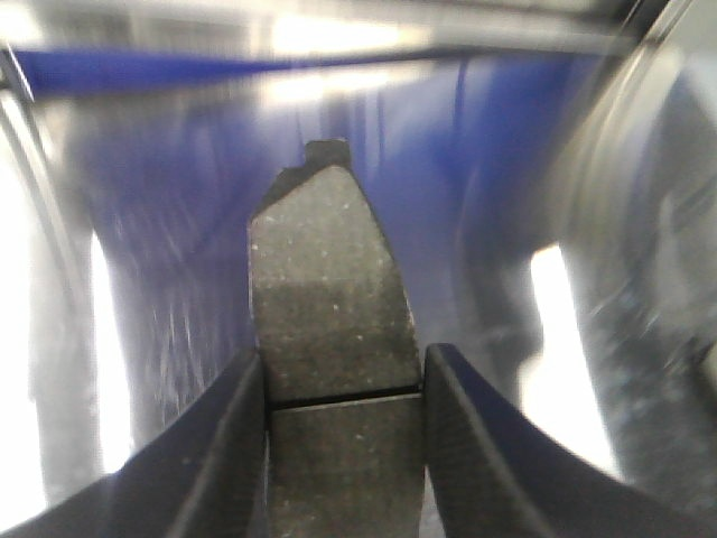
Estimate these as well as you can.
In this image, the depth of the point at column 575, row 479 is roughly 2.8 inches.
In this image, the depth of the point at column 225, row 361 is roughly 13.3 inches.
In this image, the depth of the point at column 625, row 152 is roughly 18.5 inches.
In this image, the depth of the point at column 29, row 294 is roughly 13.6 inches.
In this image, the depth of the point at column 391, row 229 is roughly 15.8 inches.
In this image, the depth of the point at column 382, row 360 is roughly 4.5 inches.
